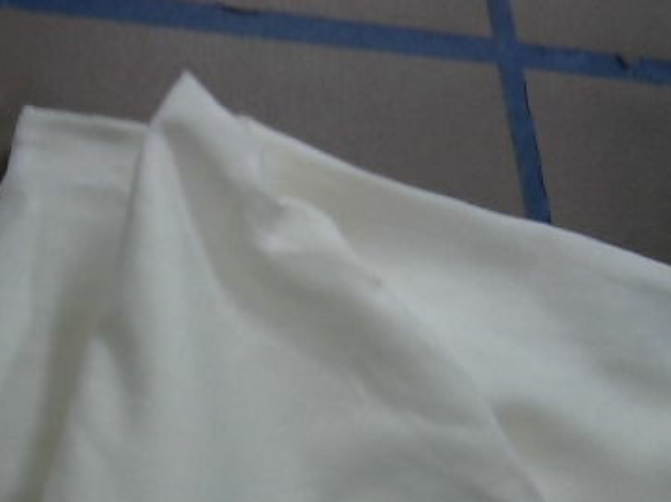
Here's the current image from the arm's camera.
Depth reading at the surface at 585,486?
The surface at 585,486 lies at roughly 0.256 m from the camera.

From where the camera is, is the surface at 320,363 the more distant one compared to the surface at 301,130? Yes or no?
no

how far away is the surface at 638,202 from the camera in this shot
In this image, the depth of the surface at 638,202 is roughly 0.309 m.

Kindly provide the distance between the surface at 320,363 and the surface at 638,202.
The real-world distance between the surface at 320,363 and the surface at 638,202 is approximately 0.140 m.

